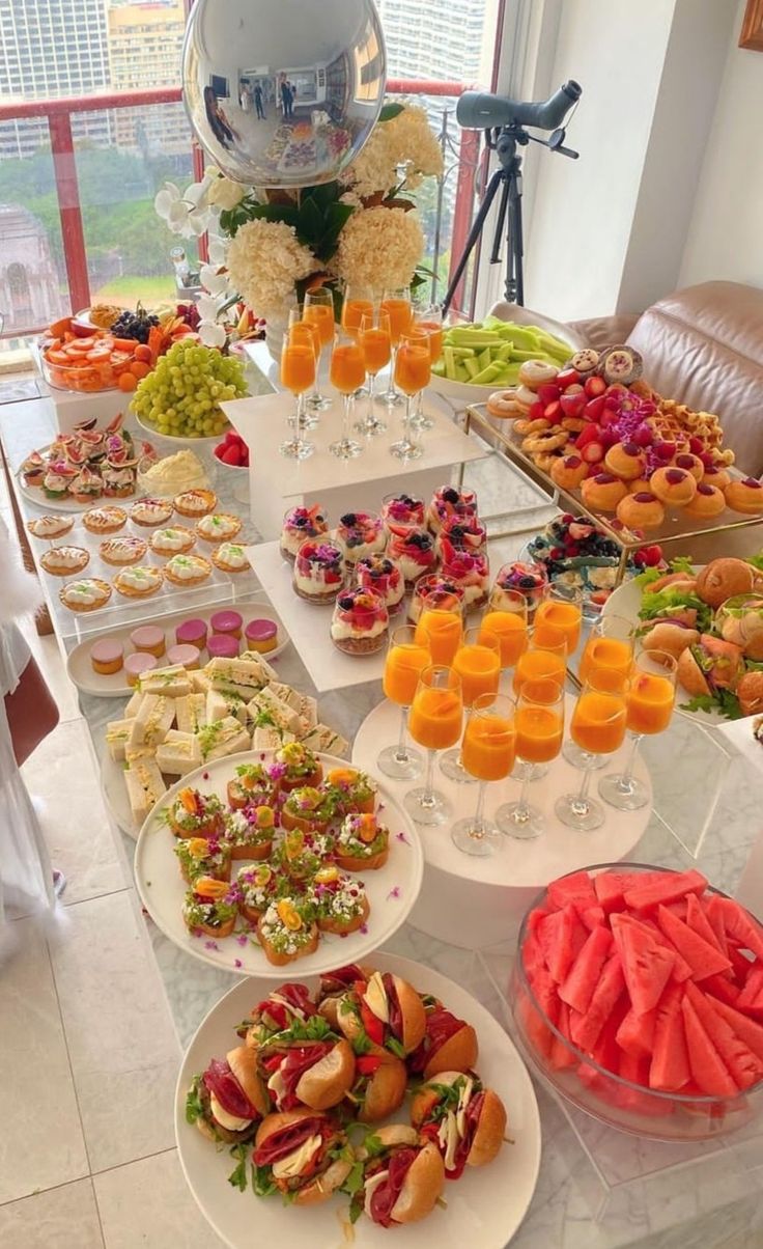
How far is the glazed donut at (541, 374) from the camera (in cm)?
197.4
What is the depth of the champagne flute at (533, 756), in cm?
137.3
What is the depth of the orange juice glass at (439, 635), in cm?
153.0
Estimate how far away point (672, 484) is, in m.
1.693
